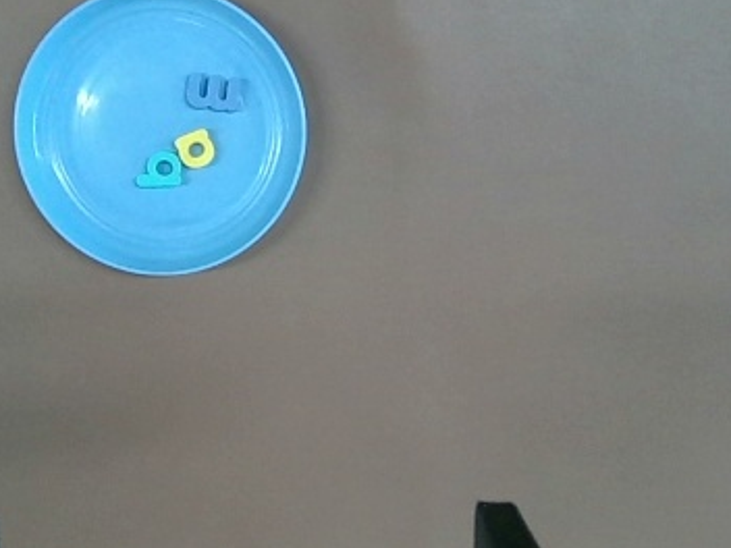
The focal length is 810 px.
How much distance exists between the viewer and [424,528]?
63.3cm

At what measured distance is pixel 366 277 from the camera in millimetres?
590

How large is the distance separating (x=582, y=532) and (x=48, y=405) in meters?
0.416

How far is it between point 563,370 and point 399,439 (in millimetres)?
132

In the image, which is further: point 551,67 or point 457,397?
point 457,397

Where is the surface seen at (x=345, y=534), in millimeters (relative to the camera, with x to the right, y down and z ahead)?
(-16, 197, 627)

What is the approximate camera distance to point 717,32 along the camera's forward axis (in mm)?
583

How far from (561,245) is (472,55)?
153 millimetres

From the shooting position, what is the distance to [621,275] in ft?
2.004

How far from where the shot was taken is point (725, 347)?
2.069 ft

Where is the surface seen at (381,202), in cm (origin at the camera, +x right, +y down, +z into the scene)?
(1.0, -5.2, 58.0)

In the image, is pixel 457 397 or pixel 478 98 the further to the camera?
pixel 457 397

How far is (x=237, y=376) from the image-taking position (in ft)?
1.948

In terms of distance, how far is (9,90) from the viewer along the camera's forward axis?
21.07 inches

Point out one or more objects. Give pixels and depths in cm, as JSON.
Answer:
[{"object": "blue plate", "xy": [111, 104], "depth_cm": 54.0}]

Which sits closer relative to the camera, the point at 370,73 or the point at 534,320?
the point at 370,73

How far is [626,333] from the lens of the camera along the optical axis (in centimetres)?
62.0

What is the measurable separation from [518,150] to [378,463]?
25.4 centimetres
